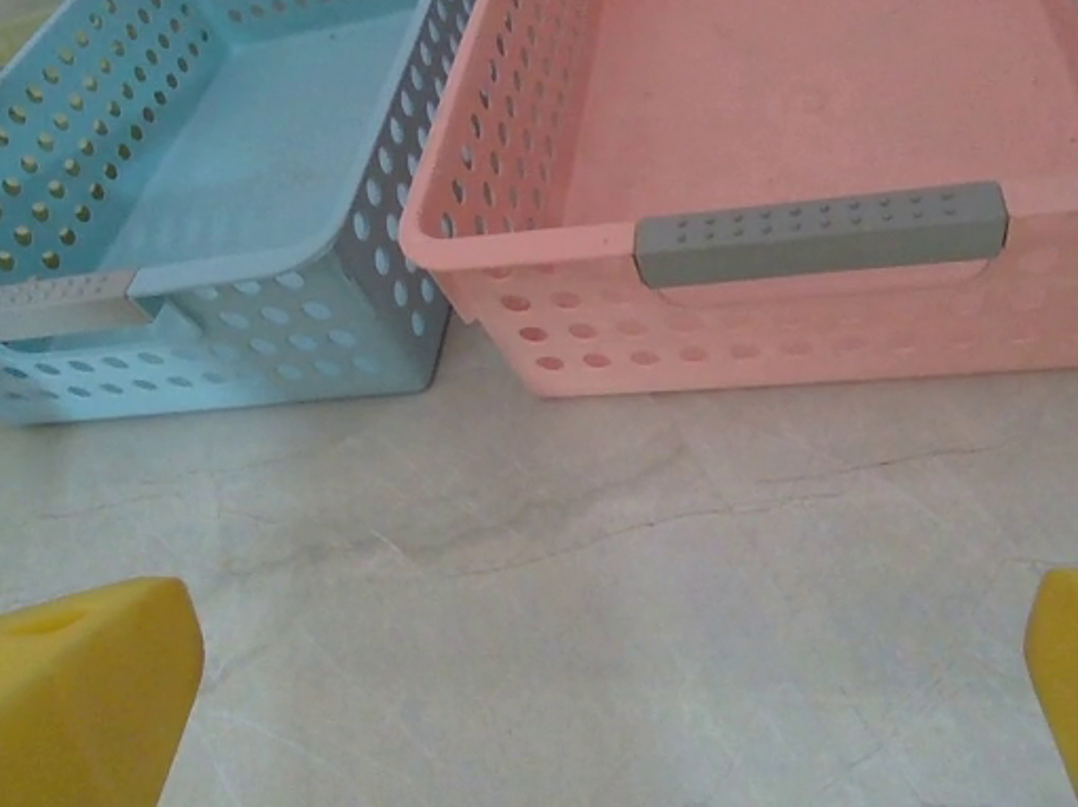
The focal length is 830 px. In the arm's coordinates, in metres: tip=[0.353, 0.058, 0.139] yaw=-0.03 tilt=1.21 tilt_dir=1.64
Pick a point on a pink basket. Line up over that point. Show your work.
Pink basket: at (901, 91)
Spot straight below the gripper: below the picture
Gap right in the picture ≈ 0.089 m
Gap up in the picture ≈ 0.241 m
Picture right, in the arm's axes = (cos(yaw), sin(yaw)) = (cos(-0.03), sin(-0.03)) = (1.000, -0.030)
Picture up, in the arm's axes = (-sin(yaw), cos(yaw)) = (0.030, 1.000)
Move = gap right × picture right + gap up × picture up = 0.089 × (1.000, -0.030) + 0.241 × (0.030, 1.000) = (0.096, 0.238) m
Target = tip + move = (0.353, 0.058) + (0.096, 0.238) = (0.449, 0.296) m
Distance to move = √(0.096² + 0.238²) = 0.257 m
Lined up before the move (within 0.02 m)? 0.257 ≥ 0.02, so no
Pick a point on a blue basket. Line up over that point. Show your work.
Blue basket: at (170, 195)
Spot straight below the gripper: below the picture
Gap right in the picture ≈ -0.253 m
Gap up in the picture ≈ 0.282 m
Picture right, in the arm's axes = (cos(yaw), sin(yaw)) = (cos(-0.03), sin(-0.03)) = (1.000, -0.030)
Picture up, in the arm's axes = (-sin(yaw), cos(yaw)) = (0.030, 1.000)
Move = gap right × picture right + gap up × picture up = -0.253 × (1.000, -0.030) + 0.282 × (0.030, 1.000) = (-0.245, 0.290) m
Target = tip + move = (0.353, 0.058) + (-0.245, 0.290) = (0.108, 0.348) m
Distance to move = √((-0.245)² + 0.290²) = 0.380 m
Lined up before the move (within 0.02 m)? 0.380 ≥ 0.02, so no
